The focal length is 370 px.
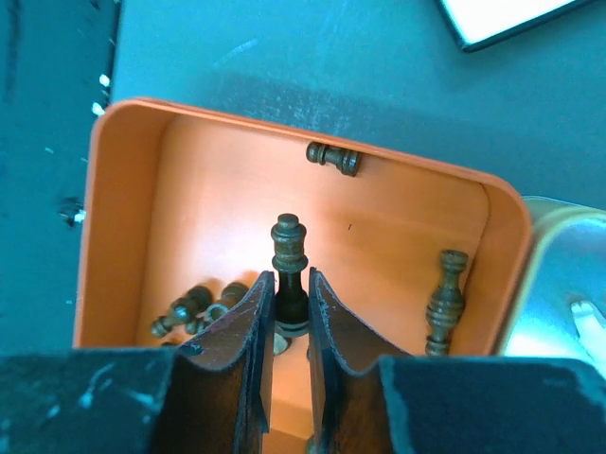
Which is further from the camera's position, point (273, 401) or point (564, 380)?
point (273, 401)

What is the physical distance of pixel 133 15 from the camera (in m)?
0.204

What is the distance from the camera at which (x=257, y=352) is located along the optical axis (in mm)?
79

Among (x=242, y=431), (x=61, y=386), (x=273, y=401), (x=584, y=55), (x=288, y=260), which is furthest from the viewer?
(x=273, y=401)

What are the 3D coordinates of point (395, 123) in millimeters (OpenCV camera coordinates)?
(47, -55, 190)

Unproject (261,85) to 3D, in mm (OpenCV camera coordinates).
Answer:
(-22, -77, 198)

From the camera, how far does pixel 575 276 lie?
0.607 ft

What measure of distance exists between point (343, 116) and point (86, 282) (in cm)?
15.3

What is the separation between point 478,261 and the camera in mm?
186

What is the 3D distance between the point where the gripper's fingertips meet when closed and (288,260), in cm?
2.1

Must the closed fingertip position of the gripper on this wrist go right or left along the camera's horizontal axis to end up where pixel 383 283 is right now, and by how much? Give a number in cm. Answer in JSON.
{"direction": "right", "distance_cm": 4.8}

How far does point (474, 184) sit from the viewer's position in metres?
0.186

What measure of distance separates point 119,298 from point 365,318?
14.1 centimetres

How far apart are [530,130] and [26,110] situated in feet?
0.931

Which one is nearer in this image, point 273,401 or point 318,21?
point 318,21

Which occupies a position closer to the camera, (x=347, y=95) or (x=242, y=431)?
(x=242, y=431)

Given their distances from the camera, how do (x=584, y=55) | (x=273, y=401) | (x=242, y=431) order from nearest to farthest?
(x=242, y=431) → (x=584, y=55) → (x=273, y=401)

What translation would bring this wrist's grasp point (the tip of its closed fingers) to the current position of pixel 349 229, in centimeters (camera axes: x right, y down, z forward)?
(2.9, -2.1, 5.4)

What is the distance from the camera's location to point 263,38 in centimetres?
19.4

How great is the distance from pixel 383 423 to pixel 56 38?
0.868 ft

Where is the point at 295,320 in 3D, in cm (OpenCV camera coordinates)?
(-0.3, 3.4, 14.2)

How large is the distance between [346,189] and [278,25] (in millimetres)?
92

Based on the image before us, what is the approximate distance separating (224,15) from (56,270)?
19.3 centimetres

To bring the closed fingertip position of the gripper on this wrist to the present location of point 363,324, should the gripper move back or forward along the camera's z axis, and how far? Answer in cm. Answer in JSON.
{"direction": "back", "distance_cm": 5.7}

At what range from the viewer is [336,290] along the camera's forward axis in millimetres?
211

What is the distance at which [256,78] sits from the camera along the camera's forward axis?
0.198 m

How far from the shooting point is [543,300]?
19.0 centimetres
